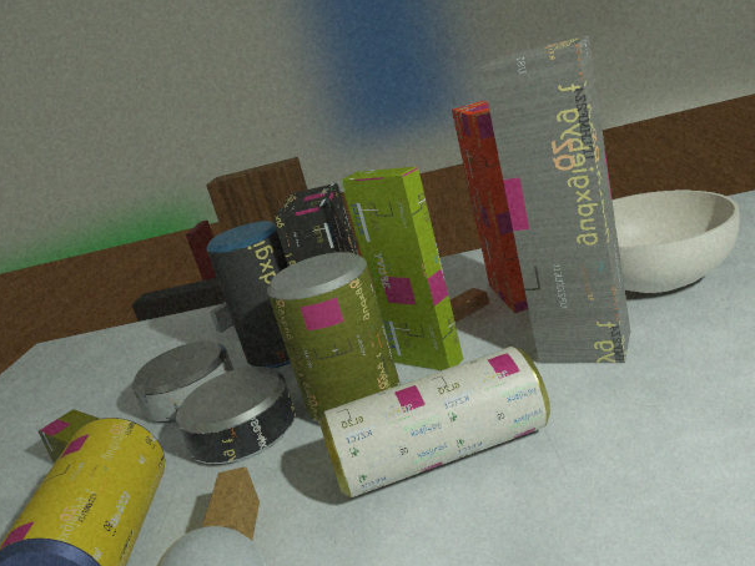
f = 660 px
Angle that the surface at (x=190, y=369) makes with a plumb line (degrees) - 89°
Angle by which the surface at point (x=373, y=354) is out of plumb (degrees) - 0°
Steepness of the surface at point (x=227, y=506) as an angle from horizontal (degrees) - 1°
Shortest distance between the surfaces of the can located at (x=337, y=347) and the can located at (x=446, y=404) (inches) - 1.4 in
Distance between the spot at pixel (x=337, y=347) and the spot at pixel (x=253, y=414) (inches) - 3.0 in
